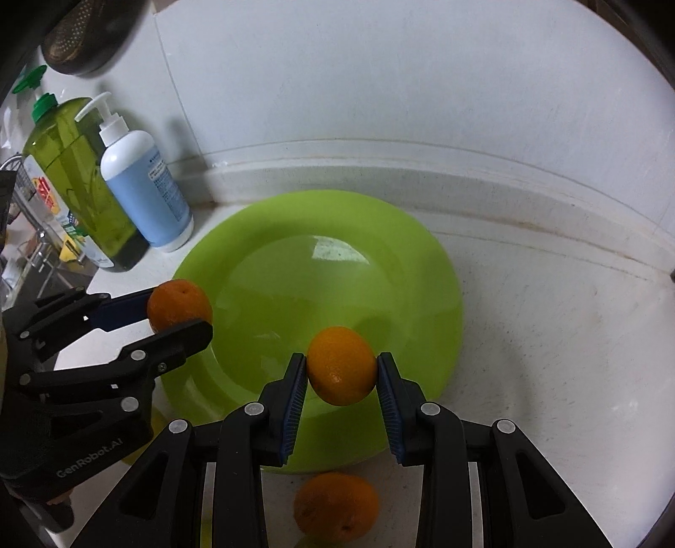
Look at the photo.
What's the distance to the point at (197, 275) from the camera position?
The point at (197, 275) sits about 7.5in away.
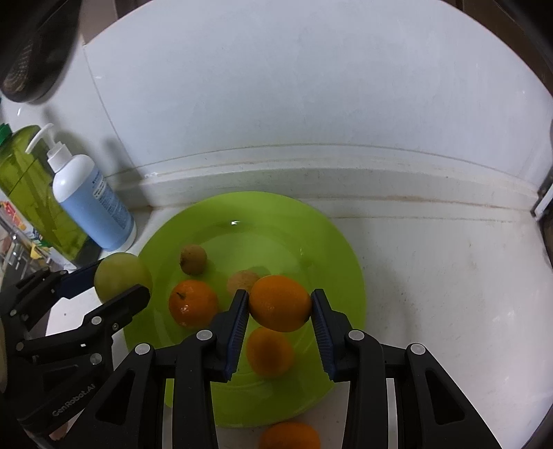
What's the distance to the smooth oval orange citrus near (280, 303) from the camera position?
The smooth oval orange citrus near (280, 303) sits about 4.0in away.
